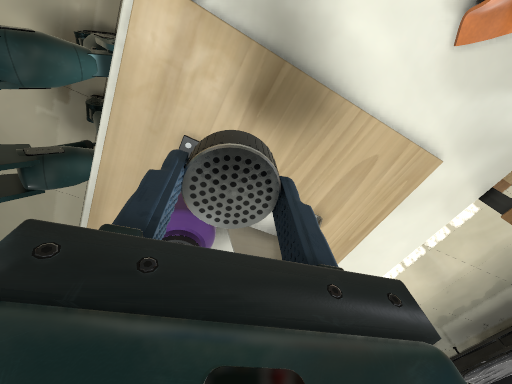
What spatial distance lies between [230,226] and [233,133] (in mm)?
58

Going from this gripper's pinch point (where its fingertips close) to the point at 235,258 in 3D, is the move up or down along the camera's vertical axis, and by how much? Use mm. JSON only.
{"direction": "down", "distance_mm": 28}

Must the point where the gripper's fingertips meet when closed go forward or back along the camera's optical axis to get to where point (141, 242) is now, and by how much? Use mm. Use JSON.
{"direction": "back", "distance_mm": 92}

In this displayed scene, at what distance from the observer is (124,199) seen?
0.42 m

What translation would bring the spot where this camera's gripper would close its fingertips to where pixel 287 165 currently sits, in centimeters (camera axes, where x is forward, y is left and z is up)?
(25.8, -7.0, 3.7)

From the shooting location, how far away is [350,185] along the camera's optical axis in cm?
44.4

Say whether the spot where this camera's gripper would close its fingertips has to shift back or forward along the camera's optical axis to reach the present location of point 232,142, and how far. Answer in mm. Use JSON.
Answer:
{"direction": "back", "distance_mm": 27}

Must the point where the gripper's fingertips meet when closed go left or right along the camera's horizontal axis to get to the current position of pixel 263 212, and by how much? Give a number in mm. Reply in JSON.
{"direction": "right", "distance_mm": 20}

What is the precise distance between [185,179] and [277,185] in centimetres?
5.2

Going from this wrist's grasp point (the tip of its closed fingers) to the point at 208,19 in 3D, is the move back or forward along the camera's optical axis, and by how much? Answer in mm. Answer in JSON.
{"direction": "forward", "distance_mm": 137}

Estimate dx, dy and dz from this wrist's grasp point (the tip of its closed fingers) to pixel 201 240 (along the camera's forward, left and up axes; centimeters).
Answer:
(11.8, 4.7, -6.5)

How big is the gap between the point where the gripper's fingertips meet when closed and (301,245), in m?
0.07

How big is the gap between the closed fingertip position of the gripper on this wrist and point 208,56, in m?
0.24

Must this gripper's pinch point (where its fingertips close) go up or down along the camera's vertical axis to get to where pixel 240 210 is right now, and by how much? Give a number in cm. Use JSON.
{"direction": "down", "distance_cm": 2.1}

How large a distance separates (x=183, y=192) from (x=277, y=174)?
0.06m

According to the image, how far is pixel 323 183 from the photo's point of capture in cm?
43.6

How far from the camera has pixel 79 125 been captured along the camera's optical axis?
1123mm

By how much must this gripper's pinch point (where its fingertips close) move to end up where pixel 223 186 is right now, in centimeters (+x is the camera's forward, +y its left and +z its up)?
(-1.8, 0.3, -0.6)

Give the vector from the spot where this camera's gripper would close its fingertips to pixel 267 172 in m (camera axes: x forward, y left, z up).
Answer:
(-0.021, -0.022, 0.001)

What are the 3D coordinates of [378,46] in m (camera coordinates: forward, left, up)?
(0.330, -0.172, 0.205)
